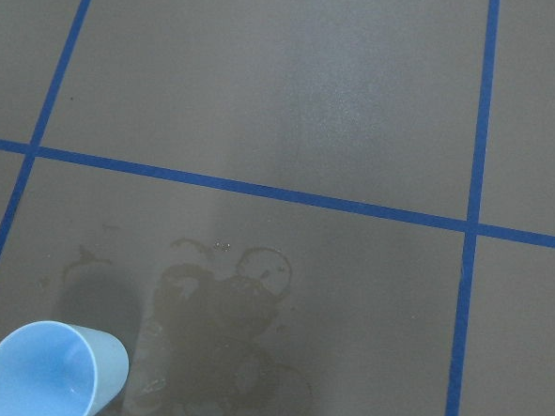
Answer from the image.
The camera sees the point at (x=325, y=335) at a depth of 34.7 cm.
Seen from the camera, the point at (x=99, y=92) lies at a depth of 39.8 cm.
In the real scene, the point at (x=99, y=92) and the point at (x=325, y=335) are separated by 29.5 cm, point to point.
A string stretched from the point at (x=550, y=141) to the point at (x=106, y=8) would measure 42.7 cm.
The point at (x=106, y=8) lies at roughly 41.7 cm from the camera.
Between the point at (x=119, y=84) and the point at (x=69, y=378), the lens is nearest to the point at (x=69, y=378).
